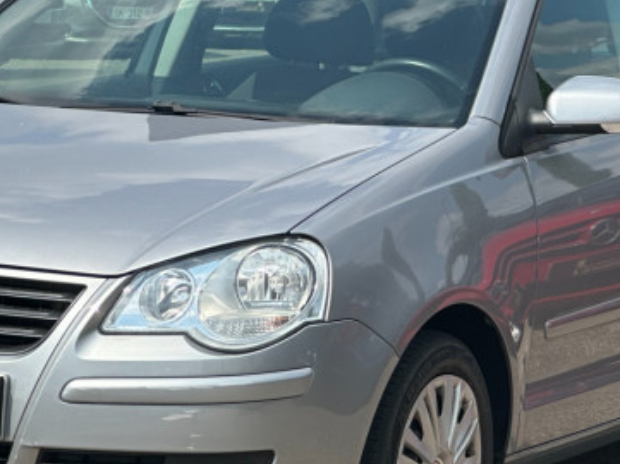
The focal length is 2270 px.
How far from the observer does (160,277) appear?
4.60 meters

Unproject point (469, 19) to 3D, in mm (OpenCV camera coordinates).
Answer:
(402, -534, 5708)

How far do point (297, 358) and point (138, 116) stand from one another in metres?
1.08

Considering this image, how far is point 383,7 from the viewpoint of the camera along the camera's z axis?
578 centimetres

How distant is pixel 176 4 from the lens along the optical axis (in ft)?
19.6

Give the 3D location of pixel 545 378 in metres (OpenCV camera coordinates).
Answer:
(0.57, 0.36, 5.55)

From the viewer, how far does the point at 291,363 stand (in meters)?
4.63

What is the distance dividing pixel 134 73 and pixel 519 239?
111cm

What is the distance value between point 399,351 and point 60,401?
76 cm

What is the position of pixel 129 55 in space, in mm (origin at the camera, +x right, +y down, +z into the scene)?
(-466, -455, 5850)

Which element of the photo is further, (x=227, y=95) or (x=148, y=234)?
(x=227, y=95)

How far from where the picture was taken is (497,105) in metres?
5.46

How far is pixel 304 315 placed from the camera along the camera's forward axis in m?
4.66

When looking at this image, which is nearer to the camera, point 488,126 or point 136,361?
point 136,361

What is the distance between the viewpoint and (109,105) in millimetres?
5618

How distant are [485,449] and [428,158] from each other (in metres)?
0.71

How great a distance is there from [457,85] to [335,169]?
0.64 metres

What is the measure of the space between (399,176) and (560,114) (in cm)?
62

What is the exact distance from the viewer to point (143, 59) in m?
5.82

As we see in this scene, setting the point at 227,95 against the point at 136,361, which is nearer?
the point at 136,361

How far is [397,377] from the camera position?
4912 millimetres
